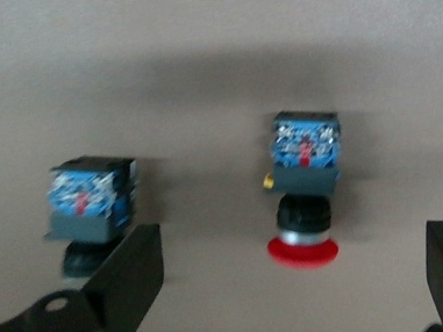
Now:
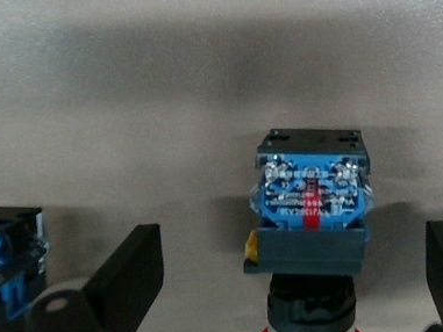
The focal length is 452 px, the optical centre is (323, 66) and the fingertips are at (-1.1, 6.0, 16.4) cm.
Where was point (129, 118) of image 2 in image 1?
[191, 104]
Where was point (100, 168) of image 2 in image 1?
[172, 134]
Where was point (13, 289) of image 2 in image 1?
[120, 204]
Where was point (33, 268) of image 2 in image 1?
[128, 197]
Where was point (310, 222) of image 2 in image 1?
[303, 162]
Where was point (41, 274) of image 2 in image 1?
[131, 202]
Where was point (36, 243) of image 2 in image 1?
[130, 181]
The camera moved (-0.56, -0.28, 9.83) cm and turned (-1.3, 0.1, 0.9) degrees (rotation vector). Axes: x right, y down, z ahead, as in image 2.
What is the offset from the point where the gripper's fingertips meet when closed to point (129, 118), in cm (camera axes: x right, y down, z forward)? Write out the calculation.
Match in image 1: (191, 104)
Lens distortion: small
With the camera's turn undone = (191, 104) rotated by (1.3, -0.1, -0.9) degrees = (191, 96)
Parallax in x = 191 - 129 = 62 px
Pixels from centre = 191 - 323 = -132 px
Depth = (focal length * move right - pixels from centre * move ahead) / parallax = (452 * (-0.56) - (-132) * 9.83) / 62 = (-253.12 - (-1297.56)) / 62 = 1044.44 / 62 = 16.8 cm
Right of the camera = (x - centre x) * depth / focal length = (129 - 323) * 16.8 / 452 = -7.2 cm
Down from the camera = (y - centre y) * depth / focal length = (118 - 66) * 16.8 / 452 = 1.9 cm
Offset = (right, down, depth) - fingertips = (-7.2, 1.9, 16.8) - (-1.1, 6.0, 16.4) = (-6.1, -4.1, 0.4) cm
Between the fingers? no
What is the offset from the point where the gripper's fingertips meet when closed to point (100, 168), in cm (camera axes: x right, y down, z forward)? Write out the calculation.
Match in image 1: (172, 134)
Lens distortion: small
With the camera's turn undone = (172, 134) rotated by (1.3, -0.1, -0.9) degrees = (173, 126)
Parallax in x = 173 - 100 = 73 px
Pixels from centre = 173 - 323 = -150 px
Depth = (focal length * move right - pixels from centre * move ahead) / parallax = (452 * (-0.56) - (-150) * 9.83) / 73 = (-253.12 - (-1474.5)) / 73 = 1221.38 / 73 = 16.7 cm
Right of the camera = (x - centre x) * depth / focal length = (100 - 323) * 16.7 / 452 = -8.2 cm
Down from the camera = (y - centre y) * depth / focal length = (168 - 66) * 16.7 / 452 = 3.8 cm
Offset = (right, down, depth) - fingertips = (-8.2, 3.8, 16.7) - (-1.1, 6.0, 16.4) = (-7.1, -2.2, 0.3) cm
Between the fingers? no
